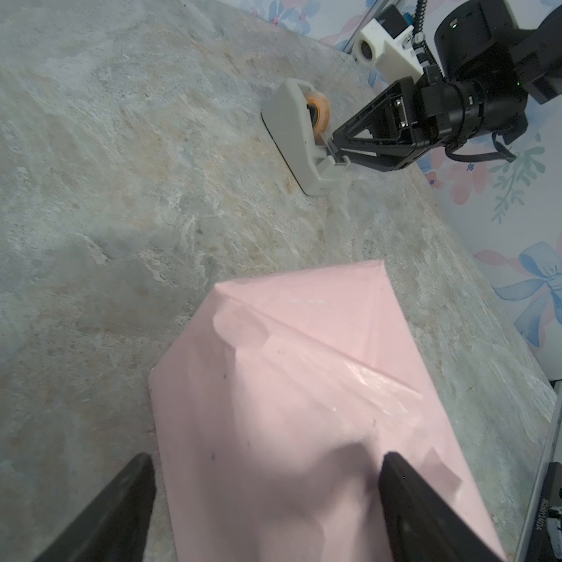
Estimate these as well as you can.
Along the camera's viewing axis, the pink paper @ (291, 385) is 3.7 inches out.
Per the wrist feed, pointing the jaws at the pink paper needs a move up.
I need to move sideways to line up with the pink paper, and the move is 0.3 inches right.
